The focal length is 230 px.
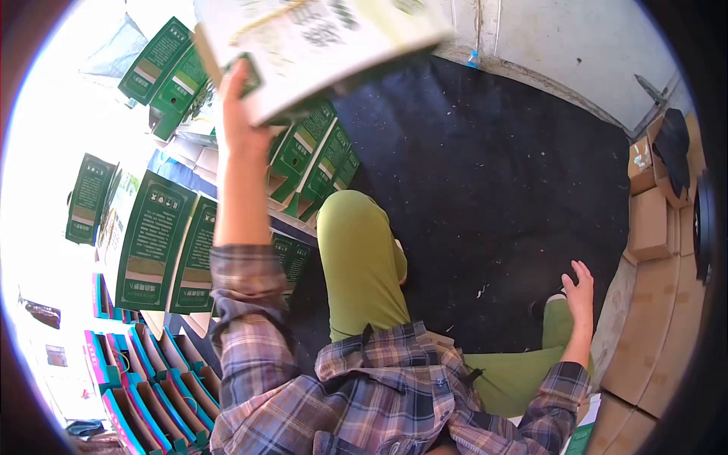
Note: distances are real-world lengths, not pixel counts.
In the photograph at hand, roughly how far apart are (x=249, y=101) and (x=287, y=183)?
0.39m

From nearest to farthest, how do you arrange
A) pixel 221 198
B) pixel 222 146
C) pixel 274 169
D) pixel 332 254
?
pixel 222 146, pixel 221 198, pixel 332 254, pixel 274 169

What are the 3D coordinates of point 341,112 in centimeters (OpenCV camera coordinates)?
(-7.8, -54.7, 102.6)

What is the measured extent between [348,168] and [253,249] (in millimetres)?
634

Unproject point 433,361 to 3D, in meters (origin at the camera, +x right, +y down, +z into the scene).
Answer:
(0.128, 0.229, 0.331)

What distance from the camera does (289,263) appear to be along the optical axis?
74.3 centimetres

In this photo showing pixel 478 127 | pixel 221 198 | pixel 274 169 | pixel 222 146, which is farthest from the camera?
pixel 478 127

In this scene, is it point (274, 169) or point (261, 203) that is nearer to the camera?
point (261, 203)

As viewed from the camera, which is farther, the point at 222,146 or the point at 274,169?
the point at 274,169

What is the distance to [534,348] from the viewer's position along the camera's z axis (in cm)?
55.1

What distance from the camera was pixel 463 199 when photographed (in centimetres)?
75.5

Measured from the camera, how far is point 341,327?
0.43 metres

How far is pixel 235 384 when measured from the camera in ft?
0.51

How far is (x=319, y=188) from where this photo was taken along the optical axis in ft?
2.26

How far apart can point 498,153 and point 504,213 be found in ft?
0.80

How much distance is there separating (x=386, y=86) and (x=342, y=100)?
22.6cm

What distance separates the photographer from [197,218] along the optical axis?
1.271 feet

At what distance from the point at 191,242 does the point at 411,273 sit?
2.144 feet

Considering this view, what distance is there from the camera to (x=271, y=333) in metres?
0.22

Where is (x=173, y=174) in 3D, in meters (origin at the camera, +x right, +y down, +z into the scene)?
(-1.535, -0.427, 1.450)

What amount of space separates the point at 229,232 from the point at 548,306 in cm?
83.0

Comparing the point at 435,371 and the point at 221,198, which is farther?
the point at 435,371

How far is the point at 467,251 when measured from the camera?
718 millimetres
